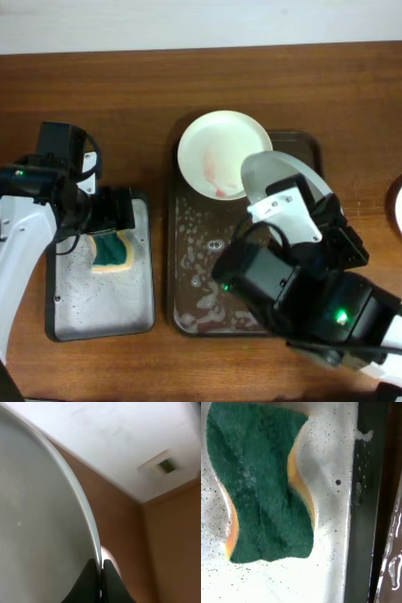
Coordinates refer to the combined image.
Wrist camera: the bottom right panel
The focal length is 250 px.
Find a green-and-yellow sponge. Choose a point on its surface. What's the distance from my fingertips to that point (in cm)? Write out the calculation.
Where the fingertips would meet: pixel (303, 565), depth: about 9.5 cm
Green-and-yellow sponge: pixel (264, 481), depth: about 17.4 cm
Forward = object depth - fingertip depth = 17.4 - 9.5 = 7.9 cm
Right of the fingertips: about -2.8 cm
Down from the fingertips: about -3.1 cm
Total distance = sqrt(forward^2 + right^2 + down^2) = sqrt(7.9^2 + (-2.8)^2 + (-3.1)^2) = 8.9 cm
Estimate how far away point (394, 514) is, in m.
0.23
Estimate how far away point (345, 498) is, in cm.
22.0
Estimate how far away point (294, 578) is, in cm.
23.0
